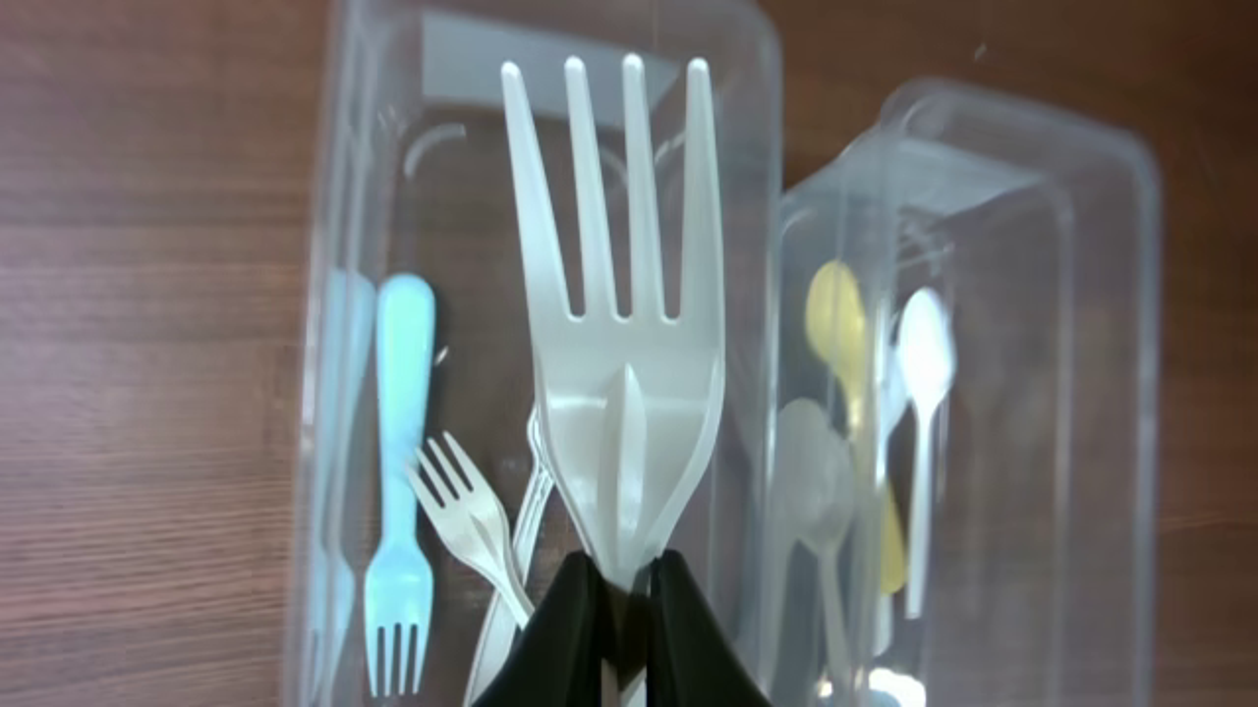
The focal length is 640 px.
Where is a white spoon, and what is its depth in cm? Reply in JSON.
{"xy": [928, 350], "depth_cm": 32.9}
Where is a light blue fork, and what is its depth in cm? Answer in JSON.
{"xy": [400, 572], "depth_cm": 24.8}
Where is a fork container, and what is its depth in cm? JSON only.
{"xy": [413, 187], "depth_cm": 26.3}
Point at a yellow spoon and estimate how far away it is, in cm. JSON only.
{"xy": [836, 325], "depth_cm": 31.0}
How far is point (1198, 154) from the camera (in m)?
0.415
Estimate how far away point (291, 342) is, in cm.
24.7
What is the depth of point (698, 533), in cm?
29.4
